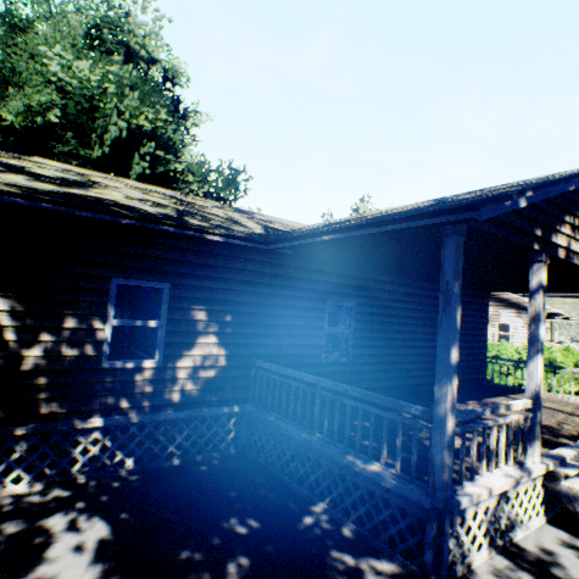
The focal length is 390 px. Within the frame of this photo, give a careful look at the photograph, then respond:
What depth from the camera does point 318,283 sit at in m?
9.88

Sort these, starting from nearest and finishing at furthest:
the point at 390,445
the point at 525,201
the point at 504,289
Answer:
the point at 525,201
the point at 390,445
the point at 504,289

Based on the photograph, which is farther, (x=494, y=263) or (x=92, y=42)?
(x=92, y=42)

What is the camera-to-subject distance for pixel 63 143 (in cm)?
2535

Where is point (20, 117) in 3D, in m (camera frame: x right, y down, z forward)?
(-14.62, -9.40, 22.34)

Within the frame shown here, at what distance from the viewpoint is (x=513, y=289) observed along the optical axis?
41.4ft

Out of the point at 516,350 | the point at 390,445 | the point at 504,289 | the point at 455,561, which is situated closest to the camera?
the point at 455,561

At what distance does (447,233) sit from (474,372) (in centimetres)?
1100

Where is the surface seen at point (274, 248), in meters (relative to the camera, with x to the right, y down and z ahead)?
(-0.25, -0.78, 7.39)

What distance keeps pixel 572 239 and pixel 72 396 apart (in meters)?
9.33

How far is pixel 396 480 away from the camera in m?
5.11

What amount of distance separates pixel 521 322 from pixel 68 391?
28.4m

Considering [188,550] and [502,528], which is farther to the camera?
[502,528]

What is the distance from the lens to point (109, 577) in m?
4.70

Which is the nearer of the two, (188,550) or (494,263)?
(188,550)

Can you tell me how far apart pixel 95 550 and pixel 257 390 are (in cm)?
396

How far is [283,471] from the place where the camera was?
7901mm

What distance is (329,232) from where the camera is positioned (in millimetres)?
5948

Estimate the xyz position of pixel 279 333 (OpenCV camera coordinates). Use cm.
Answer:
(-20, 103, 924)

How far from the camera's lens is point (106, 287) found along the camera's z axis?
7.21 m

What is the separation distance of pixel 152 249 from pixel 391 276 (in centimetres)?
681

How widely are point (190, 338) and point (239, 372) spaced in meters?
1.36

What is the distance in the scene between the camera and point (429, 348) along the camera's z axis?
12452 mm
